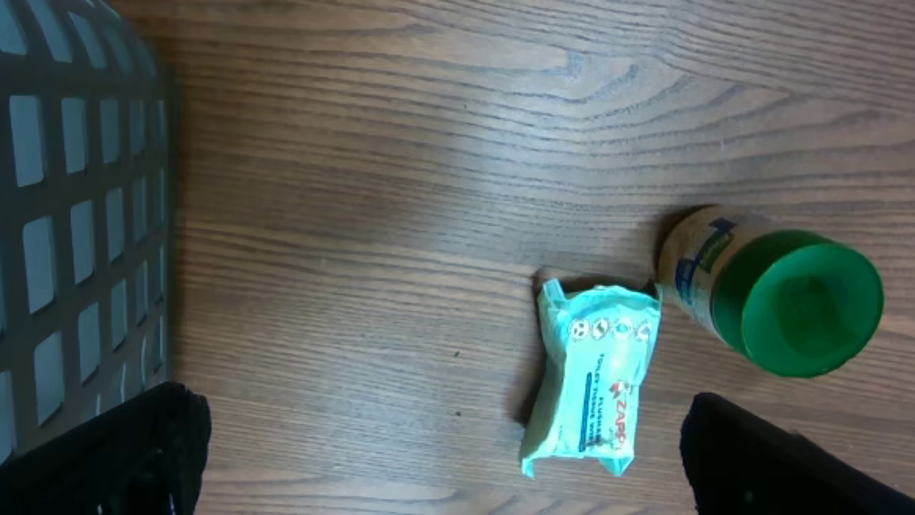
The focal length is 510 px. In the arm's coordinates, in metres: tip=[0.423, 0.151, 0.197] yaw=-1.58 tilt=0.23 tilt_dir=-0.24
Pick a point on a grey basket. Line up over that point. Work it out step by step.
Grey basket: pixel (52, 90)
Spot straight below the gripper: (418, 211)
Error right in the picture ≈ -0.108 m
Error up in the picture ≈ 0.060 m
Picture right, in the arm's axes = (cos(yaw), sin(yaw)) = (cos(-1.58), sin(-1.58)) = (-0.009, -1.000)
Picture up, in the arm's axes = (-sin(yaw), cos(yaw)) = (1.000, -0.009)
Move = error right × picture right + error up × picture up = -0.108 × (-0.009, -1.000) + 0.060 × (1.000, -0.009) = (0.061, 0.107) m
New position = tip + move = (0.423, 0.151) + (0.061, 0.107) = (0.484, 0.258) m
Distance to move = √(0.061² + 0.107²) = 0.123 m
Already lined up (within 0.02 m)? 0.123 ≥ 0.02, so no
